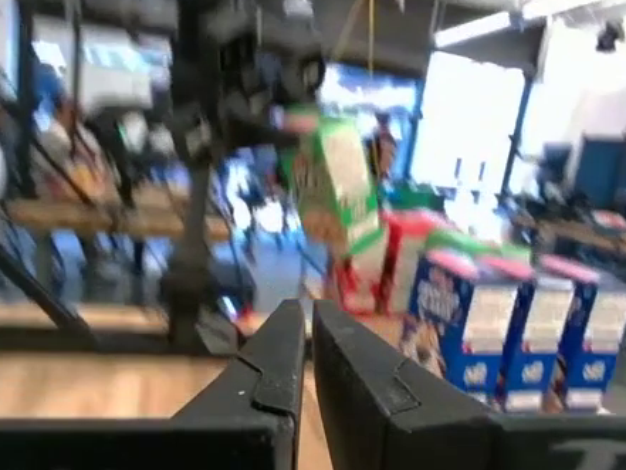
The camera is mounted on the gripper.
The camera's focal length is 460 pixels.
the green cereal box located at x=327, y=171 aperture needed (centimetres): 7.0
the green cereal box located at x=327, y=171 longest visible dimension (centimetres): 11.8
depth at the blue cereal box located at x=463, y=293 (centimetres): 33.3
